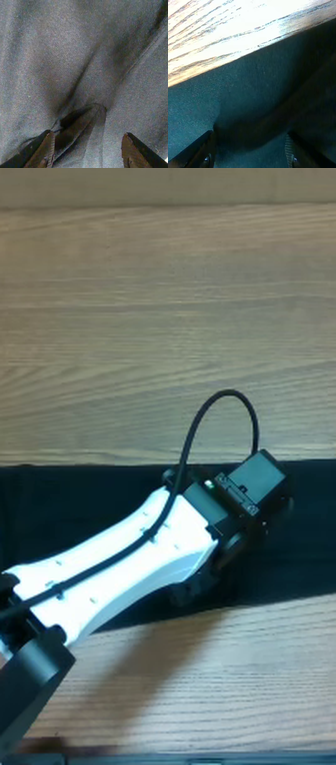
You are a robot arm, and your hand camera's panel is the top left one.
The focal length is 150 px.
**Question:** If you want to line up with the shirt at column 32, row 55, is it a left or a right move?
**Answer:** left

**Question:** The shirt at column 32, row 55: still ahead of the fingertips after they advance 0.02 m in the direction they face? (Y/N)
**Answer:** Y

